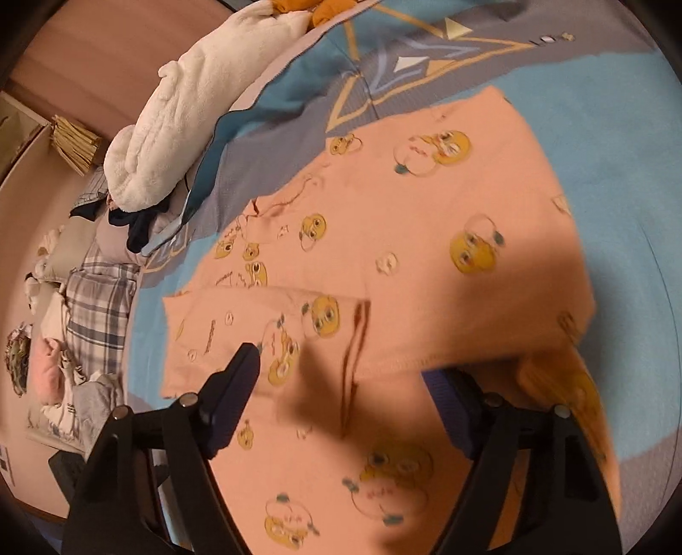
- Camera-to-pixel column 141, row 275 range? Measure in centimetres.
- 64.9 centimetres
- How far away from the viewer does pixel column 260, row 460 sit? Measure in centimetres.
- 13.5 centimetres
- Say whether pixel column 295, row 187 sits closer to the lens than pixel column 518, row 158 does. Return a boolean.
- false
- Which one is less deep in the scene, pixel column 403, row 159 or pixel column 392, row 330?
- pixel column 392, row 330
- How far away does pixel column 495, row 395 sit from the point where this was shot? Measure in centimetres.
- 7.1 centimetres
